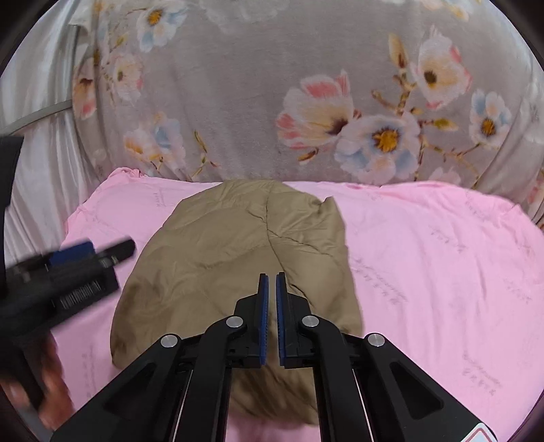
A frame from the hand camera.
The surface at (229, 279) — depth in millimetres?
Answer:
~195 mm
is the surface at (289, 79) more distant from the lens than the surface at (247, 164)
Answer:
No
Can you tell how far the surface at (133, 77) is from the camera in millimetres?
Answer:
~374 mm
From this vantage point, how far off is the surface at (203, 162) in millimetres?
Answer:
~552 mm
